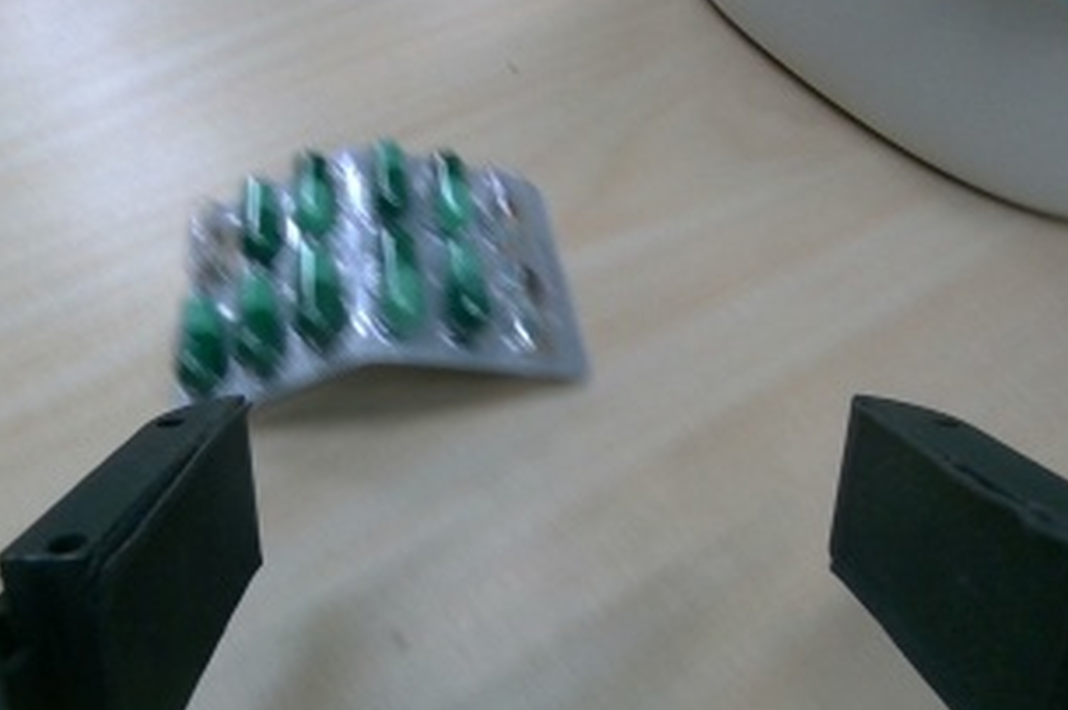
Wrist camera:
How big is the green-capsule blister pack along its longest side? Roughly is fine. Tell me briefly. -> 76 millimeters end to end.
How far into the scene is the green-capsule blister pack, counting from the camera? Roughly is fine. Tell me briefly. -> It's about 142 millimeters away.
